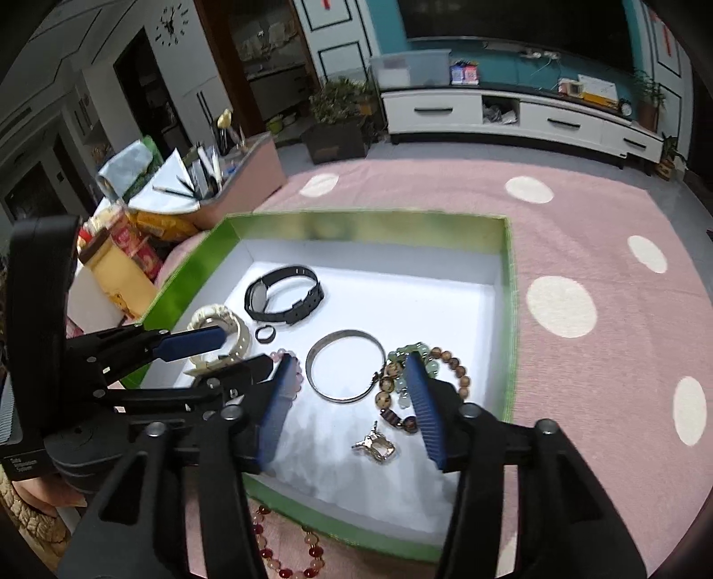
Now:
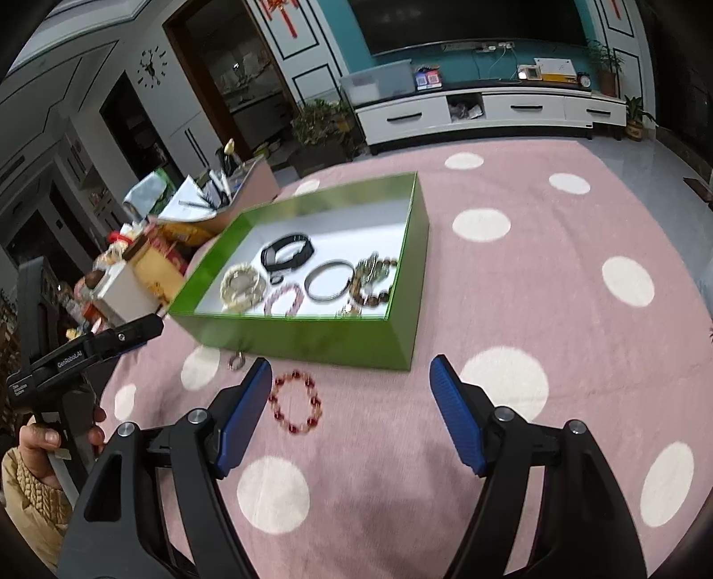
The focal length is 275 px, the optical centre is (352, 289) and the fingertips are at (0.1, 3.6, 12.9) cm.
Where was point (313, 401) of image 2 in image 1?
[312, 551]
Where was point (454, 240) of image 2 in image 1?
[529, 328]
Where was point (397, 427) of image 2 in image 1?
out of view
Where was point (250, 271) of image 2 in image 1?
[227, 319]
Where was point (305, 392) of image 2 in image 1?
[301, 536]
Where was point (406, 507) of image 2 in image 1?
out of view
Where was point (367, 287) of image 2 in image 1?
[405, 401]
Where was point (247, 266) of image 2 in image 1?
[223, 309]
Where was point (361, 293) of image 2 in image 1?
[395, 407]
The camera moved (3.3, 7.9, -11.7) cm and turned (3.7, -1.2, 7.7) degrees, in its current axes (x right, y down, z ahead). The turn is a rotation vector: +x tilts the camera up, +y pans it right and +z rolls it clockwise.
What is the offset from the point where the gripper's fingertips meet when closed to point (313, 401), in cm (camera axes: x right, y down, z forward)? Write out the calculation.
Same point in image 1: (312, 551)
Lens distortion: too large to triangulate
Estimated depth ~ 21.7 cm
Right of the camera ~ -3.3 cm
Down from the camera ~ 9.4 cm
From the fingertips = (right, down, depth) - fingertips = (-3.3, 9.4, 21.7) - (0.1, 3.6, 12.9) = (-3.4, 5.8, 8.8) cm
Between the fingers? no
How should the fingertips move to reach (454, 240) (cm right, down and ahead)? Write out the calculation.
Same point in image 1: (529, 328)
Lens distortion: too large to triangulate
Estimated depth ~ 29.6 cm
Right of the camera ~ 11.6 cm
Down from the camera ~ -5.6 cm
From the fingertips = (right, down, depth) - fingertips = (11.6, -5.6, 29.6) - (0.1, 3.6, 12.9) = (11.5, -9.2, 16.7) cm
Between the fingers? no
